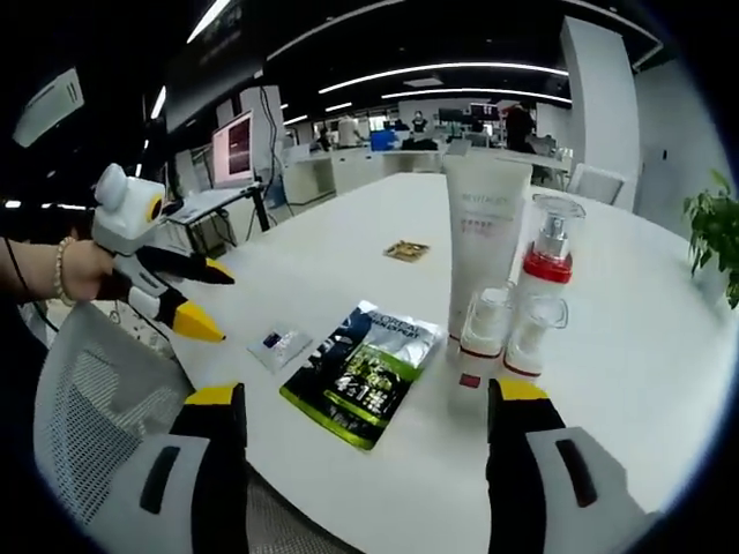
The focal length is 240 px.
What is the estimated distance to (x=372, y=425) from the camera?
18.1 cm

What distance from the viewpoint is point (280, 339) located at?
287 mm

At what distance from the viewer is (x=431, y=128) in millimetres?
4530

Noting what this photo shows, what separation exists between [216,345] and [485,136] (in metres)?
4.13

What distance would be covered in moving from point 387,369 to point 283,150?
13.129 feet

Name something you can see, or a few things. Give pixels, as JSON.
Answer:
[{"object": "table", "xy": [648, 346]}]

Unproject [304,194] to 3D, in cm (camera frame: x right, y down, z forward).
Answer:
(-98.3, -131.6, 363.5)

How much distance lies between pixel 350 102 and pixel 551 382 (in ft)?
19.70

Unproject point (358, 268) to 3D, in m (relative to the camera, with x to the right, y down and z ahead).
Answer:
(-0.013, -0.015, 0.410)

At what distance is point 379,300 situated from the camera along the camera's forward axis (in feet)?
1.08

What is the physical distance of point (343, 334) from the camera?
28.1 centimetres

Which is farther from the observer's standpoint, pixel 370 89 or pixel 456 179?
pixel 370 89

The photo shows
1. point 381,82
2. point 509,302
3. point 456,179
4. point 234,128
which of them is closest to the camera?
point 509,302

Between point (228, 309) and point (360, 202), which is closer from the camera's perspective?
point (228, 309)

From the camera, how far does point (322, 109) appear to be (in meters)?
4.55

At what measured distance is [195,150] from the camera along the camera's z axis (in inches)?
140.71

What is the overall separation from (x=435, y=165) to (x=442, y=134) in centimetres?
280.7

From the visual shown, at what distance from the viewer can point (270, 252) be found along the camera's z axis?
0.53 metres
